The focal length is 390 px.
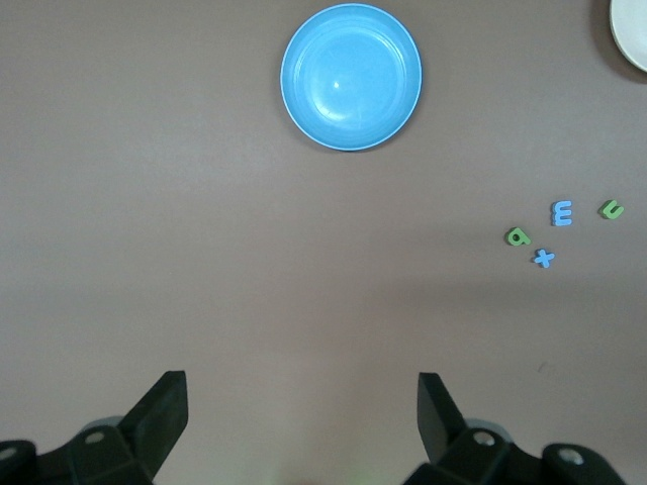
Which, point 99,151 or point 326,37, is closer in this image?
point 326,37

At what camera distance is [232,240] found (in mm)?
622

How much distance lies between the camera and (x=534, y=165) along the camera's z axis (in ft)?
1.907

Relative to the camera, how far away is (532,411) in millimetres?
638

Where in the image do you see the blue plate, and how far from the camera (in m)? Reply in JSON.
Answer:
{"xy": [351, 77], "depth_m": 0.571}

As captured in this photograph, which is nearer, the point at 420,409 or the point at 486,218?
the point at 420,409

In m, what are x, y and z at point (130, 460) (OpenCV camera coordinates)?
(-0.046, 0.050, 0.091)

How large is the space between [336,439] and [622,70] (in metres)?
0.716

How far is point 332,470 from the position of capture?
2.210ft

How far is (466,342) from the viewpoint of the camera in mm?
627

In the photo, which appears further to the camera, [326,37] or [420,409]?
[326,37]

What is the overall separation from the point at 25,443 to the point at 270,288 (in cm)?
52.9

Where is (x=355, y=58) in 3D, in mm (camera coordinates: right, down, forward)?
(42, -274, 567)

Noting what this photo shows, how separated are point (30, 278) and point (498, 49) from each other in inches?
32.33

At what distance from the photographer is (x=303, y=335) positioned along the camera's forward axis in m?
0.640

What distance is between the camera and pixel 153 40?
583mm

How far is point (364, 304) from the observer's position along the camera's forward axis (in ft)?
2.056

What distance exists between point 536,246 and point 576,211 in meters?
0.077
